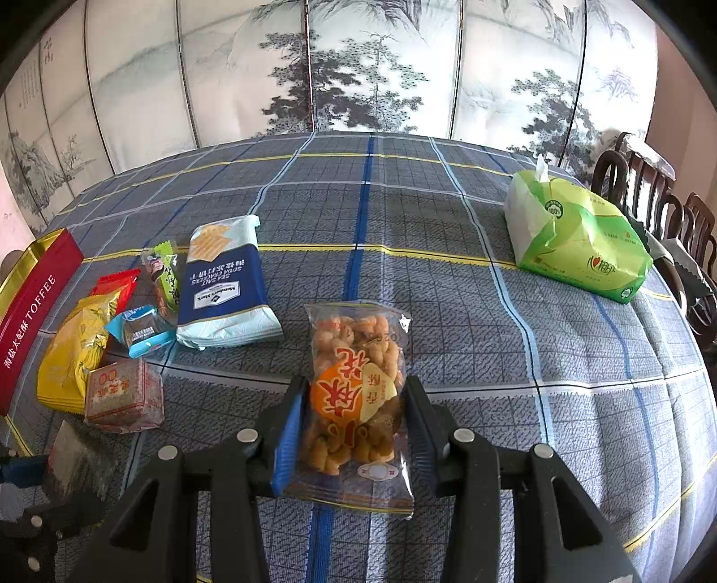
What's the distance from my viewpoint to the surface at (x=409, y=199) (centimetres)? ~24.7cm
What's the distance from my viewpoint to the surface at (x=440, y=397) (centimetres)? ~12.0cm
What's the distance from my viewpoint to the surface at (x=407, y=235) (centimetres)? ~20.7cm
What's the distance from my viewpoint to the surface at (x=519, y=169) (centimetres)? ~35.0cm
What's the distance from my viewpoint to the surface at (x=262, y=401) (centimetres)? ~12.3cm
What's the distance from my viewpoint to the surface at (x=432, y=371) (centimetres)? ~12.9cm
